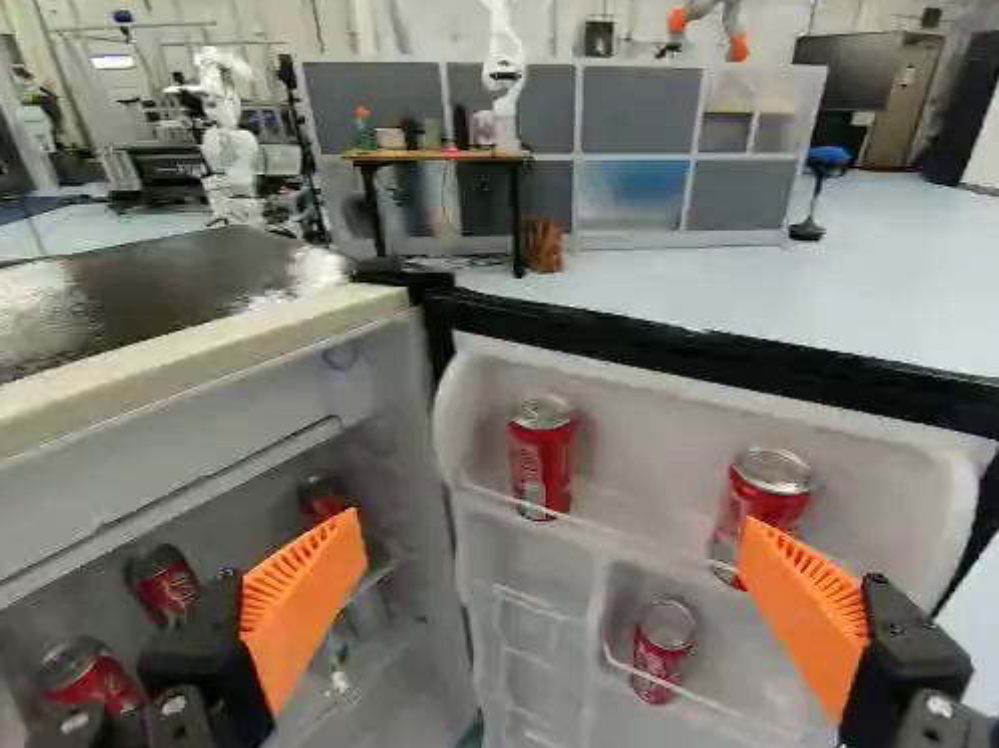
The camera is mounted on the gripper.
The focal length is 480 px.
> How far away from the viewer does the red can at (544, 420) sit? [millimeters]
It's roughly 386 mm from the lens.
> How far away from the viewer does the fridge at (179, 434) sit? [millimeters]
It's roughly 396 mm from the lens.
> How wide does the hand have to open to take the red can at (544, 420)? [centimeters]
Close to 5.1 cm.
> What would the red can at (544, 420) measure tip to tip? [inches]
My estimate is 3.6 in.
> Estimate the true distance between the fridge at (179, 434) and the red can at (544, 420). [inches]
About 12.0 in, straight-line.
